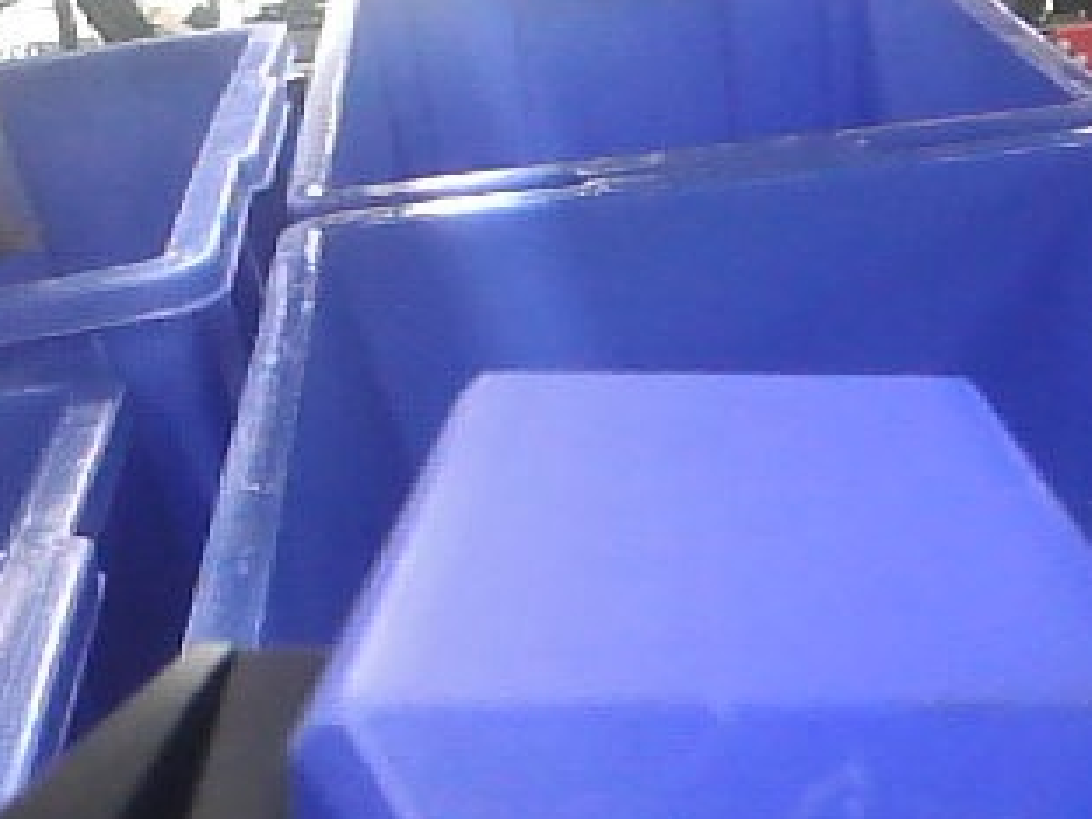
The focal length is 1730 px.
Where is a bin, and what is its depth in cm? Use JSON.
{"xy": [561, 64], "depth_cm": 111.8}
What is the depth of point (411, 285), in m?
0.665
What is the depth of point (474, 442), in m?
0.114
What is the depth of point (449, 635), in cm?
8.5
